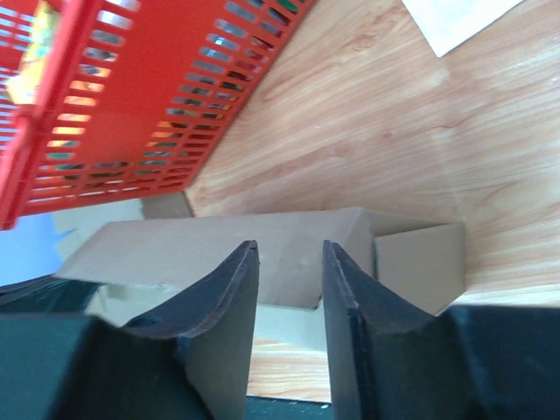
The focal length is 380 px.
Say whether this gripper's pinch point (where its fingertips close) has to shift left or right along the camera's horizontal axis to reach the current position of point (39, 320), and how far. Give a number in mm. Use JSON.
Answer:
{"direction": "left", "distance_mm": 20}

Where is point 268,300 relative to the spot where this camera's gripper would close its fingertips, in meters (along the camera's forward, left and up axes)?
(0.021, 0.003, -0.024)

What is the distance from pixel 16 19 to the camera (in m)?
0.503

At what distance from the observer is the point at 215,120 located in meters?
0.458

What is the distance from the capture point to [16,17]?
1.646 ft

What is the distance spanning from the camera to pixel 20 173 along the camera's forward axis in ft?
1.076

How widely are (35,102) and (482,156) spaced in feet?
1.189

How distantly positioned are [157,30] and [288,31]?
15.7cm

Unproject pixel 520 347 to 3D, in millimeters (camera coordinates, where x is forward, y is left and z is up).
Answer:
(32, -21, -12)

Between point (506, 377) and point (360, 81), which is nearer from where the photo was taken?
point (506, 377)

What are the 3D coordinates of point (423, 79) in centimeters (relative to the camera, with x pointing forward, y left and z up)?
(33.6, -13.1, 11.9)

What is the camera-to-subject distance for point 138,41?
0.308 m

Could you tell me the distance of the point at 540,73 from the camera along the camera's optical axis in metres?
0.281

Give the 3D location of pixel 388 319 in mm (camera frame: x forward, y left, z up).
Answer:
(75, -22, -22)

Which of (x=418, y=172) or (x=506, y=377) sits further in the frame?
(x=418, y=172)

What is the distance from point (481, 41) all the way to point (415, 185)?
132mm

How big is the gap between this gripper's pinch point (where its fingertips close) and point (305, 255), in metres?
0.037

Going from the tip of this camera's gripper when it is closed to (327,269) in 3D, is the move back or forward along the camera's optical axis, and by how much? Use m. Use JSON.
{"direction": "back", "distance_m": 0.030}

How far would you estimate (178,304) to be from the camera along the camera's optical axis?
3.44 inches

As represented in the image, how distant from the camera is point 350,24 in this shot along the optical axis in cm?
38.0

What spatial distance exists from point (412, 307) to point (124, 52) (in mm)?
315

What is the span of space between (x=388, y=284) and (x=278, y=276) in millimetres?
63

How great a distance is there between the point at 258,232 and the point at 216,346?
0.149 metres

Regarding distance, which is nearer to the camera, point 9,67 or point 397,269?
point 397,269

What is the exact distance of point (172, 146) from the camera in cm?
44.7

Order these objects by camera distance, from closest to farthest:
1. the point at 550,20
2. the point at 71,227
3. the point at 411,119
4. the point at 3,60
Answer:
the point at 550,20
the point at 411,119
the point at 3,60
the point at 71,227

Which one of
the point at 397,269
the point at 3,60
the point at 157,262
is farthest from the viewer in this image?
the point at 3,60
